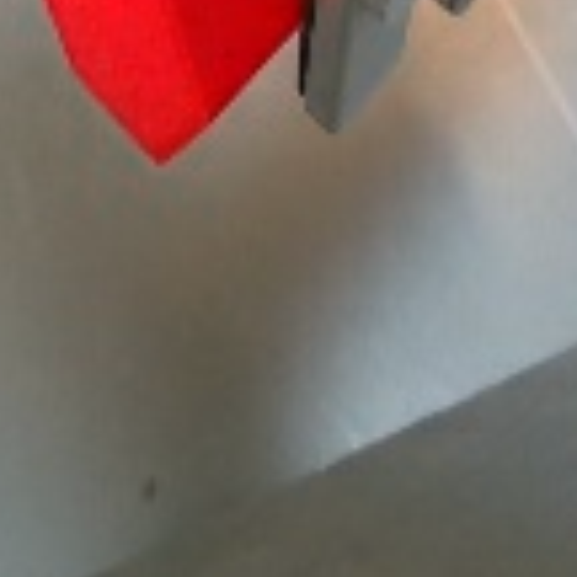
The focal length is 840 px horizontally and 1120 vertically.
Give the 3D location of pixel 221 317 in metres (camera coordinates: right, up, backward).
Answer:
(-0.016, -0.005, -0.198)

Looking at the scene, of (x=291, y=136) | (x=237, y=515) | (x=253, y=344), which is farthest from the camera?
(x=291, y=136)

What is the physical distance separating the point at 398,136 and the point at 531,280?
0.043 meters

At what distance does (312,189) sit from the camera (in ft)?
0.700

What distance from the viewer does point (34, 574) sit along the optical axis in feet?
0.570

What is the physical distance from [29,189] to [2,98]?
0.080ft

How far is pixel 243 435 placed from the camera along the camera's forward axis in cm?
18.8

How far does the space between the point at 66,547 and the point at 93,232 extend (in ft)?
0.188

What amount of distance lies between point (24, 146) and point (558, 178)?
0.138 metres

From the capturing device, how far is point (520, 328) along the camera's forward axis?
0.204 meters

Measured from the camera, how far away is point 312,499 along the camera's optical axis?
0.171 m

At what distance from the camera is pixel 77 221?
8.04 inches

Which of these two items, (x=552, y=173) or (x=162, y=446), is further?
(x=552, y=173)

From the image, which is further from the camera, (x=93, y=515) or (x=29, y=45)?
(x=29, y=45)

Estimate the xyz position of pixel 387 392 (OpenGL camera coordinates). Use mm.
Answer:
(22, -17, -195)

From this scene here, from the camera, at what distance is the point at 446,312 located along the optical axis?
204 millimetres

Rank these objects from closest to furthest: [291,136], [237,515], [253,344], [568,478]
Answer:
[568,478]
[237,515]
[253,344]
[291,136]

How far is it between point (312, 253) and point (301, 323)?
0.015 metres

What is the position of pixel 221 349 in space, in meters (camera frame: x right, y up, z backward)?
(-0.016, -0.010, -0.195)

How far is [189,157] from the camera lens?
0.214 meters

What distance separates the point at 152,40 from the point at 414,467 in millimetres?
86

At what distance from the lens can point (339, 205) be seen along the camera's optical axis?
0.697 feet

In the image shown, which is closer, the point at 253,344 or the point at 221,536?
the point at 221,536
